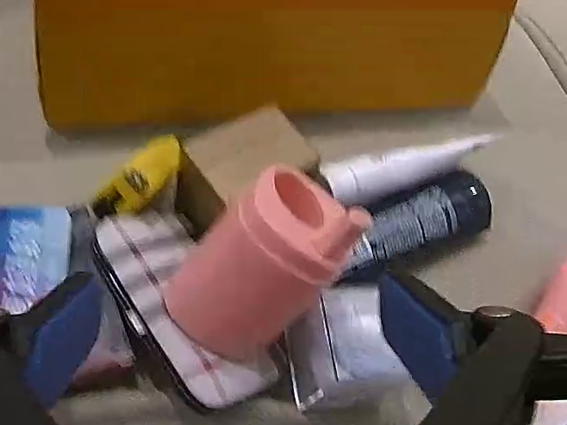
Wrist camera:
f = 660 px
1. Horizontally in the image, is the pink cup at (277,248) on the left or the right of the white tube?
Left.
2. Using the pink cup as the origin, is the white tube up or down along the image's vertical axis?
Up.
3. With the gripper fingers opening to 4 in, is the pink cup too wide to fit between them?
No.
